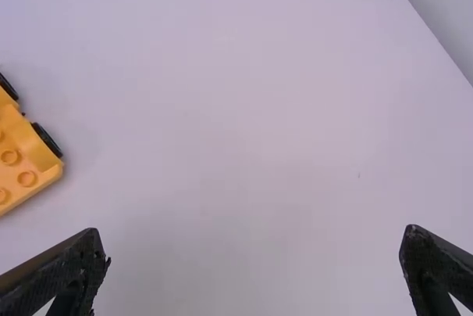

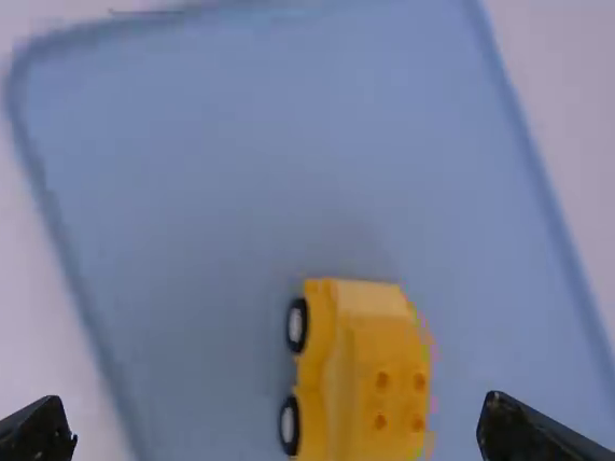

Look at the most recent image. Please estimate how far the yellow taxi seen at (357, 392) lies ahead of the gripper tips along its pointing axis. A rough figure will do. Approximately 6cm.
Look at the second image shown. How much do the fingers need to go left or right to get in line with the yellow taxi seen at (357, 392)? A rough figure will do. Just about 3cm to the right.
